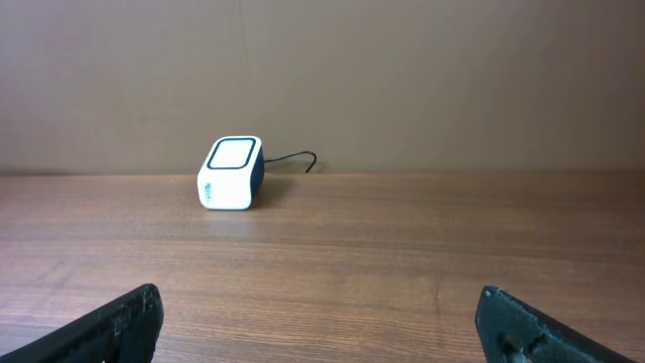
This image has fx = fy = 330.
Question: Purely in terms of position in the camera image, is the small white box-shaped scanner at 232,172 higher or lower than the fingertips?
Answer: higher

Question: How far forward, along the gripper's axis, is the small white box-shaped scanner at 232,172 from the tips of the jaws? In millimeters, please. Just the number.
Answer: 400

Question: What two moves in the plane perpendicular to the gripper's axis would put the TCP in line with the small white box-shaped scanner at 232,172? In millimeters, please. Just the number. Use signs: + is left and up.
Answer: +140, -132

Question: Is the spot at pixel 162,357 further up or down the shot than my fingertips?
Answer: down

